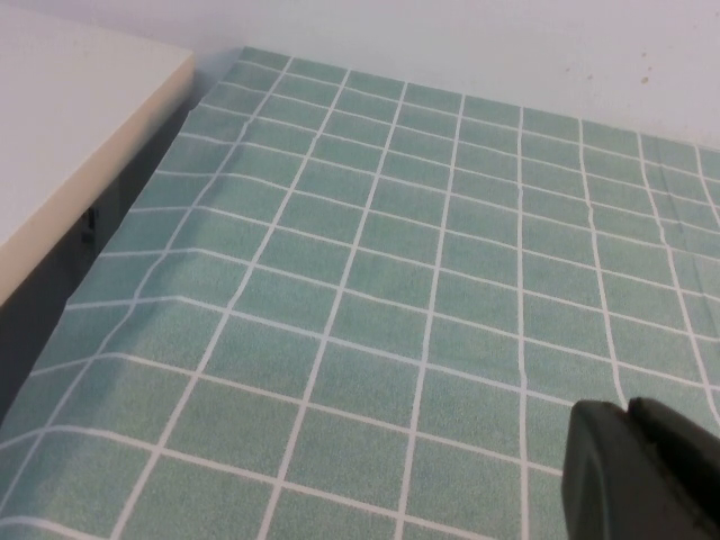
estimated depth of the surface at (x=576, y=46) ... 25.6 inches
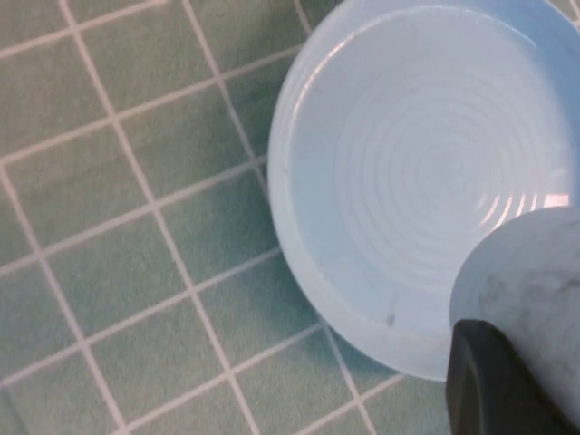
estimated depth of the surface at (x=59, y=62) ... 10.6 inches
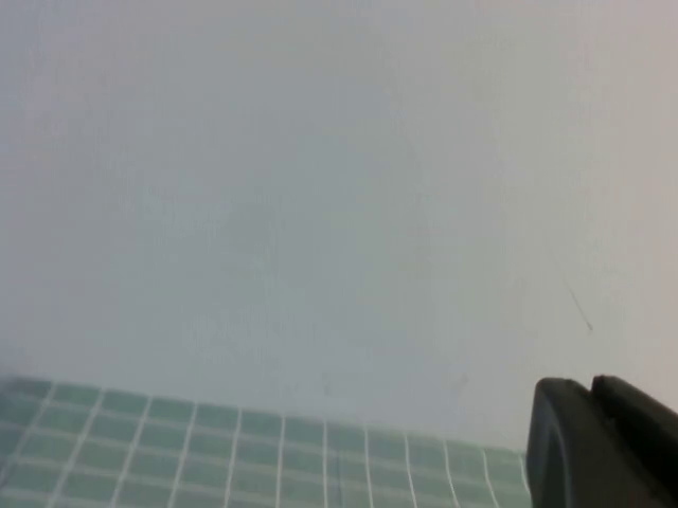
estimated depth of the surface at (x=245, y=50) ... 20.8 inches
